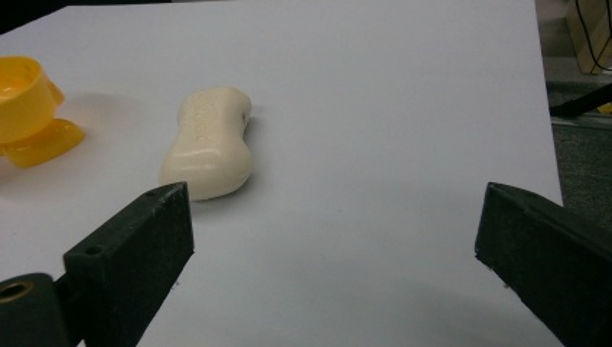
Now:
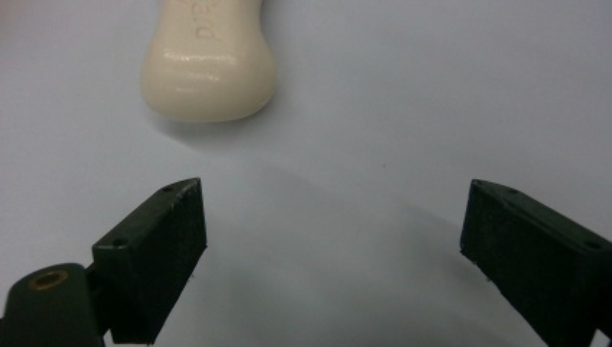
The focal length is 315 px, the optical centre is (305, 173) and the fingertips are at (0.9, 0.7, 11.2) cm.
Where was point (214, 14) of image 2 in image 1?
[209, 129]
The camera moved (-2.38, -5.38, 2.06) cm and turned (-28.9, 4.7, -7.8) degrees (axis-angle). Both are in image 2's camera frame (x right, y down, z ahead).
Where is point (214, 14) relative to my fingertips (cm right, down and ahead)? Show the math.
Match in image 1: (209, 129)
Lens distortion: small
Corrected for the turn = (209, 129) rotated by (28.9, -4.7, 7.8) degrees = (172, -89)
Parallax in y = -89 − 14 = -103 px
Pixels from centre = -89 − 173 = -262 px
Depth = (focal length × move down − pixels from centre × move ahead) / parallax = (315 × (-5.38) − (-262) × 2.06) / (-103) = (-1694.7 − (-539.72)) / (-103) = -1154.98 / (-103) = 11.2 cm
Right of the camera = (x − centre x) × depth / focal length = (214 − 305) × 11.2 / 315 = -3.2 cm
Down from the camera = (y − centre y) × depth / focal length = (14 − 173) × 11.2 / 315 = -5.7 cm
From the fingertips = (right, down, depth) − fingertips = (-3.2, -5.7, 11.2) − (0.9, 0.7, 11.2) = (-4.1, -6.4, 0.0) cm
Is that point where the fingertips would close? no
